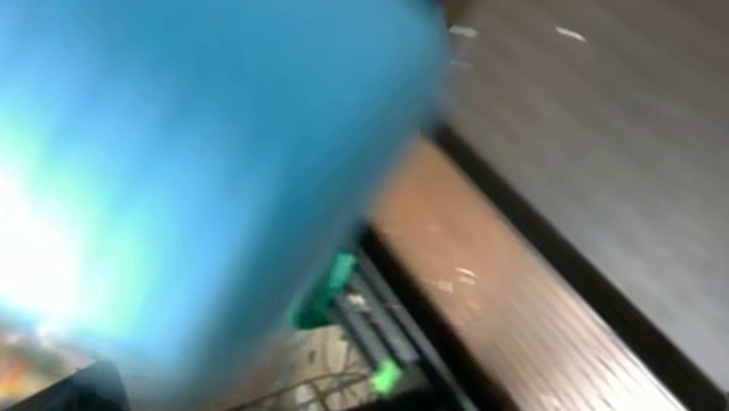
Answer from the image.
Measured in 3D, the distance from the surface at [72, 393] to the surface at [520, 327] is 29.0 cm.
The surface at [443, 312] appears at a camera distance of 39.0 cm.
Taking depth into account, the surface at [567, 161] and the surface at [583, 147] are 1.1 cm apart.
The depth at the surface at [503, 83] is 34.9 cm.
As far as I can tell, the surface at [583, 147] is 31.0 cm from the camera.
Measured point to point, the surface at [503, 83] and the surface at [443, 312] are 14.8 cm apart.
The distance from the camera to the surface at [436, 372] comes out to 37.7 cm.
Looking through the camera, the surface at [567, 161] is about 31.7 cm away.
